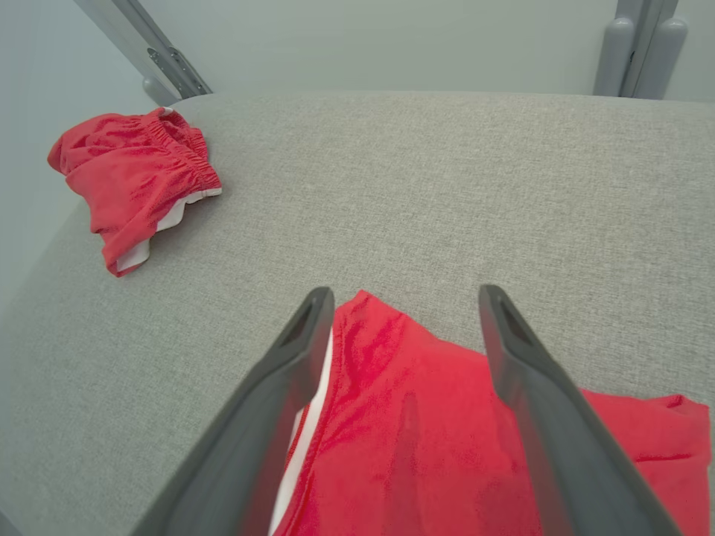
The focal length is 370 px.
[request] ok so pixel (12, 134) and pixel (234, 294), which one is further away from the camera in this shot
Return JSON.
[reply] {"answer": "pixel (12, 134)"}
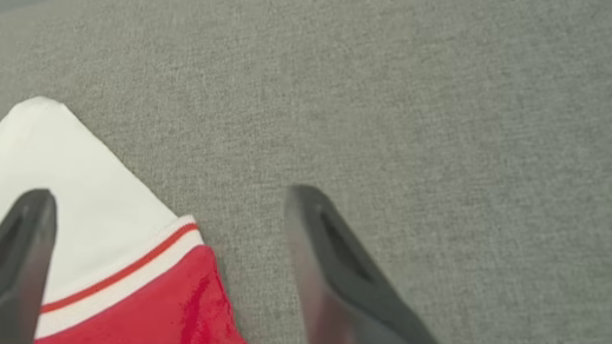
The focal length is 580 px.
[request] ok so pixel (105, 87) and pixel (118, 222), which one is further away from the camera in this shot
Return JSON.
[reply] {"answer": "pixel (105, 87)"}
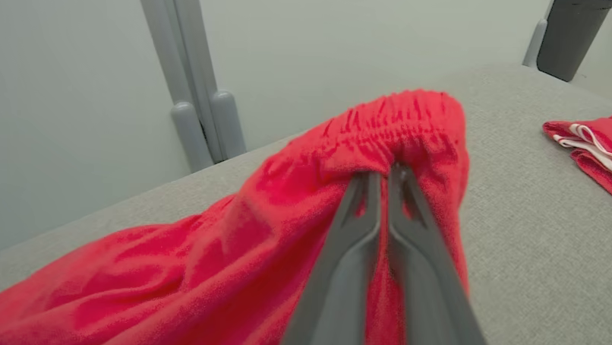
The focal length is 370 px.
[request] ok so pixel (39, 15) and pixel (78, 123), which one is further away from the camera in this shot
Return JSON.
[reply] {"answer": "pixel (78, 123)"}
